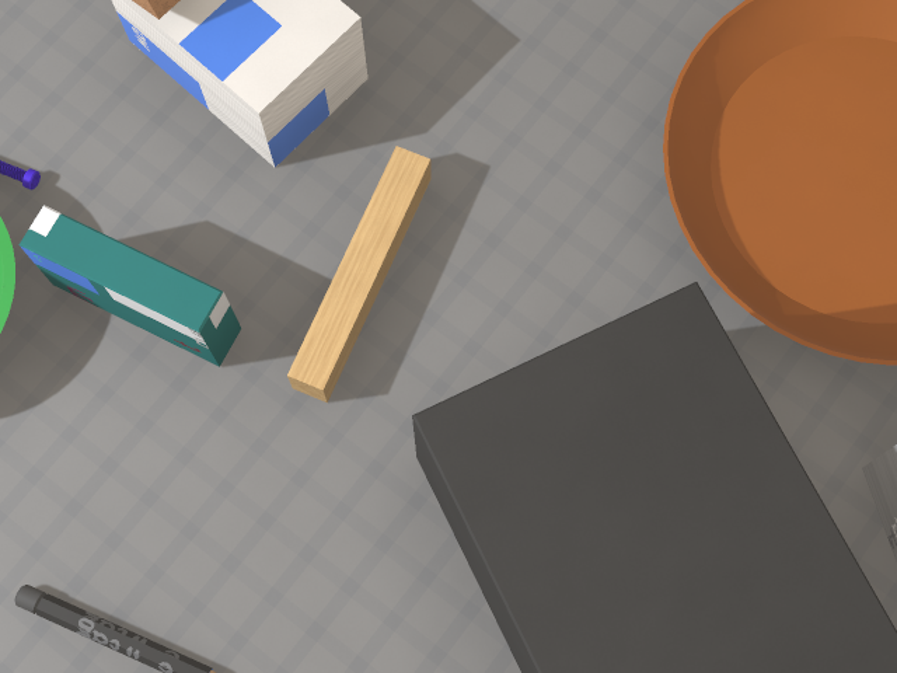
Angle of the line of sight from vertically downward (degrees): 17
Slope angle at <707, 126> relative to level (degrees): 35
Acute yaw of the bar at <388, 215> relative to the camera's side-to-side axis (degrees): 67
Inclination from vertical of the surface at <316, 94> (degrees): 0
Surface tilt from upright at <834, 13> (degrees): 53
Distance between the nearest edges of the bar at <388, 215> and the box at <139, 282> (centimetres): 2.7
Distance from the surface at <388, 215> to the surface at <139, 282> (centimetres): 9.6
